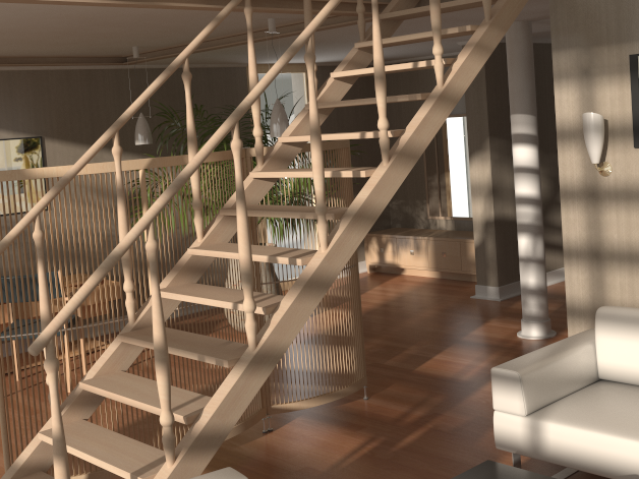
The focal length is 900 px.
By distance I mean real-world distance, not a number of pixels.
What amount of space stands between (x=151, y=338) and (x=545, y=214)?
18.2 feet

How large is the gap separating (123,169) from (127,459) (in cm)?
147

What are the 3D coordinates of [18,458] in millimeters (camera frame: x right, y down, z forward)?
(-1305, 947, 4059)

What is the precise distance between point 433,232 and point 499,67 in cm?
230

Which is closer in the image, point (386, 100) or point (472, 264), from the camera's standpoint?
point (386, 100)

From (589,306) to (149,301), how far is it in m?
2.41

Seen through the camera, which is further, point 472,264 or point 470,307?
point 472,264

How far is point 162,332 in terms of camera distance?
3359 mm

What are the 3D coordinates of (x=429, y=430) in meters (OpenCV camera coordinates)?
(0.62, 1.06, 5.10)

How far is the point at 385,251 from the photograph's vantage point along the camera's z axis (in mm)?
10058

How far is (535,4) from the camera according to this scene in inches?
219

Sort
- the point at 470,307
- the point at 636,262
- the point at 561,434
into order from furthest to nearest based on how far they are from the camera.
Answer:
the point at 470,307 > the point at 636,262 > the point at 561,434

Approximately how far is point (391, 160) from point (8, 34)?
3.12m

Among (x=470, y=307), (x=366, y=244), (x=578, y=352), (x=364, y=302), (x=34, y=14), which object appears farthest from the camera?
(x=366, y=244)

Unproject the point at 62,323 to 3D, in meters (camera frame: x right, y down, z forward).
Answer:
(-0.86, 0.28, 3.10)

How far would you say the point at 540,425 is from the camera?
402cm

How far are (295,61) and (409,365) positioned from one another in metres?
4.07

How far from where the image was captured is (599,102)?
4.77 metres

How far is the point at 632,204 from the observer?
15.5 feet

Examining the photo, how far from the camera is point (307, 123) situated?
499 cm

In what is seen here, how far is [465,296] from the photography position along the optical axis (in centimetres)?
861

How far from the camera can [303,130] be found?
4.98 m

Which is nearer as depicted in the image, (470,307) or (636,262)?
(636,262)
